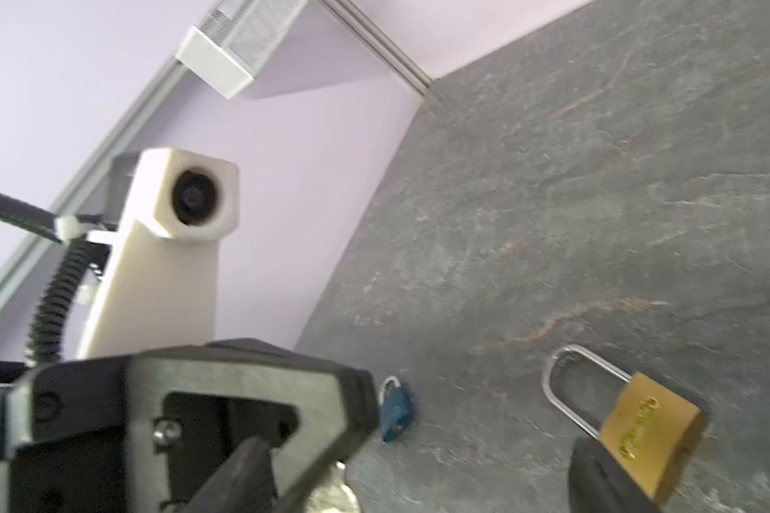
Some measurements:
Suppose the brass padlock near 651,431 gets nudged to the right in the picture; would it end up more centred?

no

If the shackle near 548,376 is nudged a bit to the right in the camera view, does the horizontal gap between it and the small blue padlock near 397,410 shrink?

no

A bar sliding in from the right side of the image would reach which one last, the brass padlock near 651,431 or the small blue padlock near 397,410?

the small blue padlock

If the arm drove the camera straight at either of the brass padlock near 651,431 or the small blue padlock near 397,410 at the same speed, which would leave more time to stop before impact?

the small blue padlock

